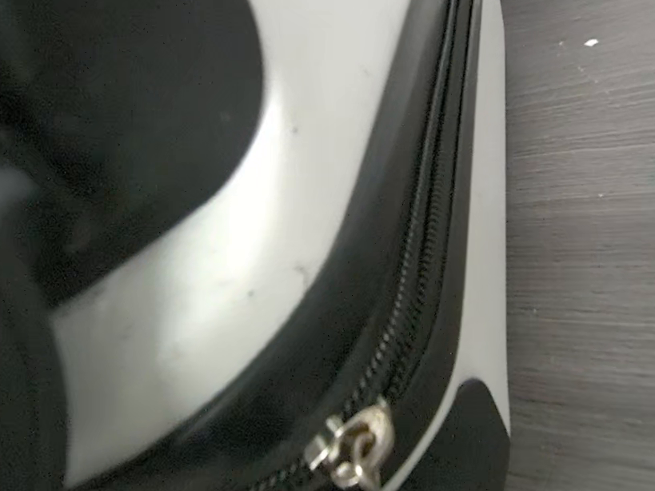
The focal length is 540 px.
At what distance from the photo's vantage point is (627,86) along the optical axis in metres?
0.281

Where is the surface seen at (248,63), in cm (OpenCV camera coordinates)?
(-1.1, -2.5, 7.8)

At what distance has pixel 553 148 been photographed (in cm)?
27.9

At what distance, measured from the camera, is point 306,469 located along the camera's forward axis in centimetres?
9.5

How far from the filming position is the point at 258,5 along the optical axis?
8.0 centimetres

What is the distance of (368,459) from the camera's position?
0.093 m

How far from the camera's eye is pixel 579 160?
0.868 feet

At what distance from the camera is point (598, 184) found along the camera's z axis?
24.9 cm

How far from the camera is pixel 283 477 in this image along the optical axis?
9.6 centimetres

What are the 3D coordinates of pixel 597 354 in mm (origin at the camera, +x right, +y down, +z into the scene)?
(104, 39, 199)

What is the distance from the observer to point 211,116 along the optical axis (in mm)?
77
